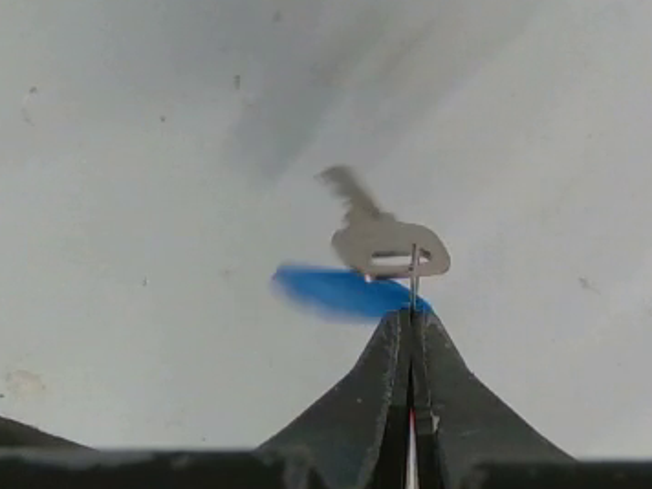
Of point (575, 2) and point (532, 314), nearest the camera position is point (575, 2).
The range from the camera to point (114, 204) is 211mm.
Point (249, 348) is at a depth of 255mm.
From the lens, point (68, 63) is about 186mm away.
